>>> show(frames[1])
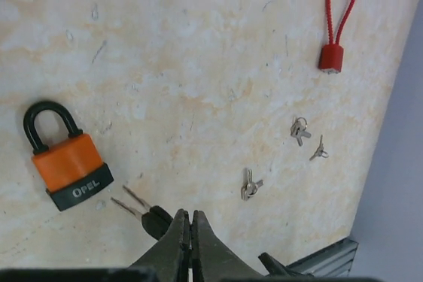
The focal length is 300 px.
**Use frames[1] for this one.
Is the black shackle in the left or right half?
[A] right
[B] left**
[B] left

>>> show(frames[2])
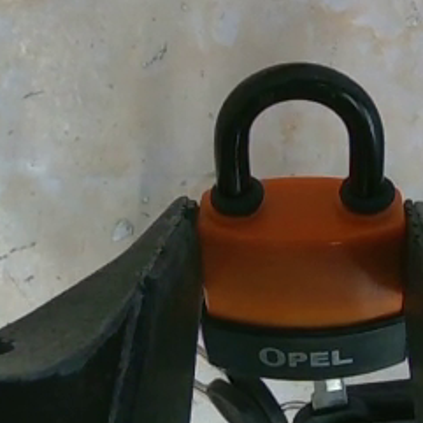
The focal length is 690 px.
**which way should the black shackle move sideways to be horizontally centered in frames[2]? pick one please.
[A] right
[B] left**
[B] left

